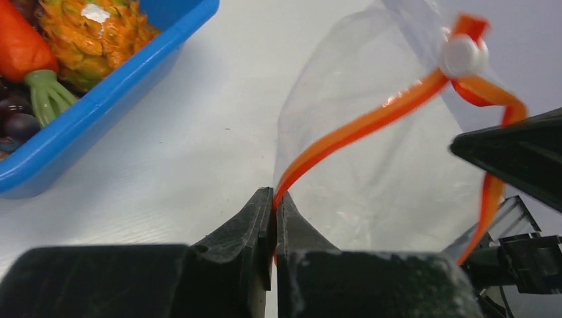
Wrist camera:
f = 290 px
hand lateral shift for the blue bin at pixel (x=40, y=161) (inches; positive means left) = 6.0
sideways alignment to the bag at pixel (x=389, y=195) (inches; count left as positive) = -7.2
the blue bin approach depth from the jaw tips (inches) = 1.2
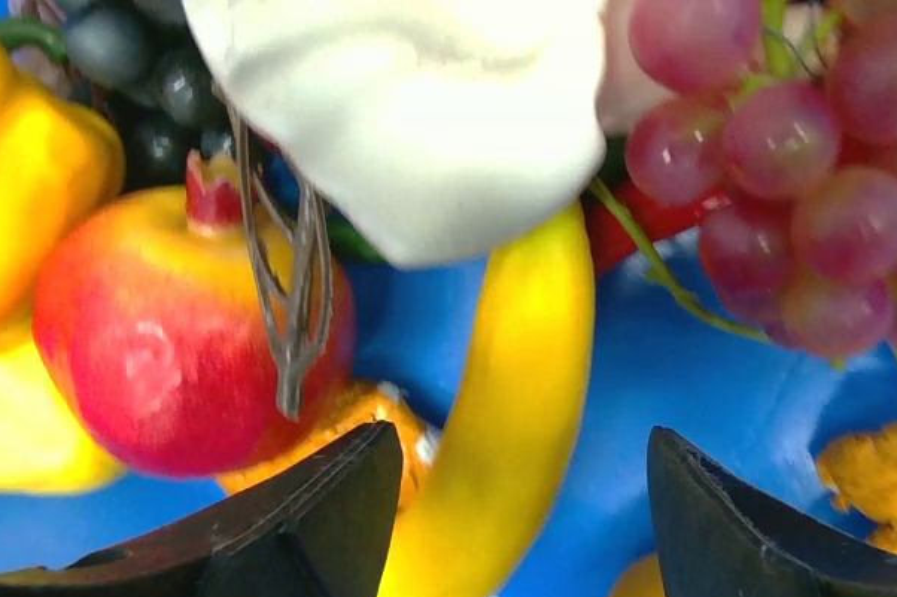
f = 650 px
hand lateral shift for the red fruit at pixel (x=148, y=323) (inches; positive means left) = 3.3
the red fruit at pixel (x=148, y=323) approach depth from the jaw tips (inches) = 0.6
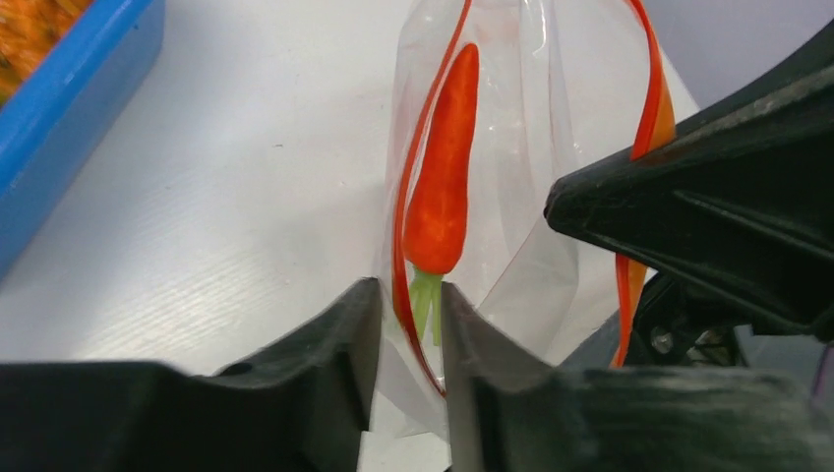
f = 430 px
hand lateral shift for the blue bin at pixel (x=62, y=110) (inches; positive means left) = 6.4
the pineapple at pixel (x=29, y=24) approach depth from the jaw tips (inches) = 5.5
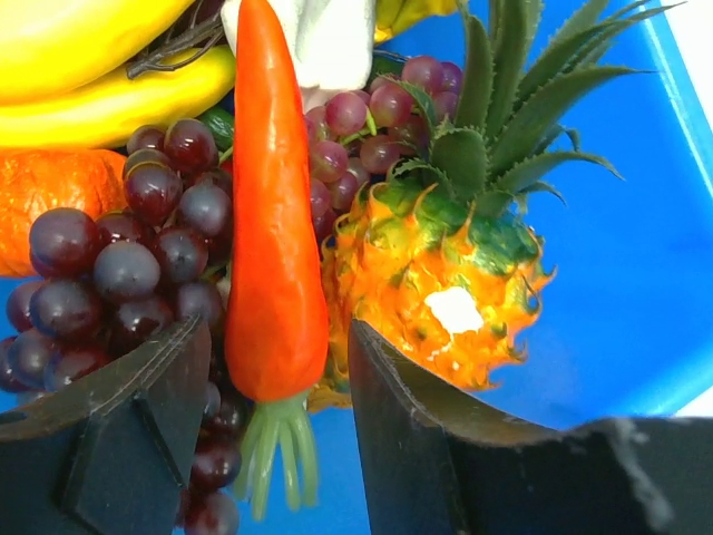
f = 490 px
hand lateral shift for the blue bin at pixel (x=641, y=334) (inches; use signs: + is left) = -6.2
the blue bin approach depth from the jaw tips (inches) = 1.2
